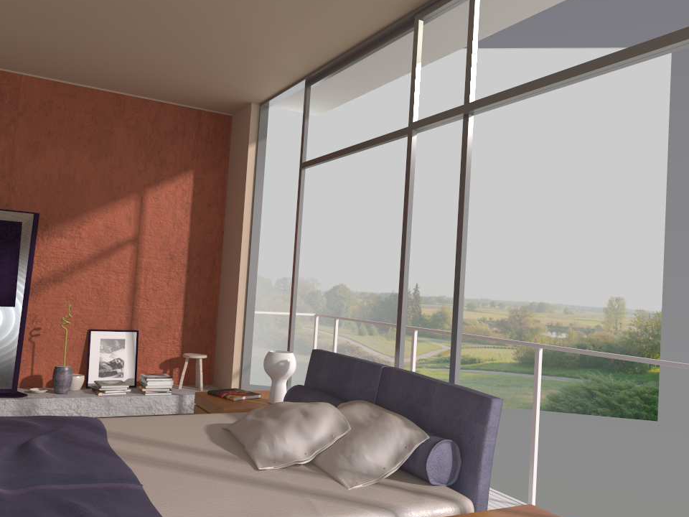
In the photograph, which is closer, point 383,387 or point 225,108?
point 383,387

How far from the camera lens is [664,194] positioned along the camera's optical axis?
70.5ft

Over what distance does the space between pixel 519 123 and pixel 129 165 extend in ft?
61.0

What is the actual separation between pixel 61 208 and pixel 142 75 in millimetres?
1488

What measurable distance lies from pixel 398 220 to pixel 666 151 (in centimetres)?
939

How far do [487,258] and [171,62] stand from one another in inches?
722

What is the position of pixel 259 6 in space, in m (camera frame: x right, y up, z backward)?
(-0.56, 1.65, -4.18)

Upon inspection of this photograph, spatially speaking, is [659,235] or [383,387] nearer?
[383,387]

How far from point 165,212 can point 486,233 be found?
57.0 feet

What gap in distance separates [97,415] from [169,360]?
1024 millimetres

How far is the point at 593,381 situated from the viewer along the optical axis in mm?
21528

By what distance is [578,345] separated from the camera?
71.1 feet

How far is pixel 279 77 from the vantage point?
5565mm

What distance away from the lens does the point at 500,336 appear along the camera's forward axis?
22163mm

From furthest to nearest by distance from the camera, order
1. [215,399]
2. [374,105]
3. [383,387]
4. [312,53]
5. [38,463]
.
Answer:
[374,105] > [312,53] > [215,399] > [383,387] > [38,463]

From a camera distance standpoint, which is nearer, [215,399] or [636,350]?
[215,399]

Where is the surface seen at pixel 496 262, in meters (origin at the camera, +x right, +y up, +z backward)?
(5.34, -0.14, -22.35)

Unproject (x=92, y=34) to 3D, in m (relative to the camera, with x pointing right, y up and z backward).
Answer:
(-1.92, 1.70, -4.85)

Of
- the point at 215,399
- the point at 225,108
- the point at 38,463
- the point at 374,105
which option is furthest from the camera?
the point at 374,105

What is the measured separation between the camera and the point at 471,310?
2240cm

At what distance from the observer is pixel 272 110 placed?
2421 cm

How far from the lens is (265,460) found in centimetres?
275

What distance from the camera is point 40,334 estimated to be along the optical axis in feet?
19.5
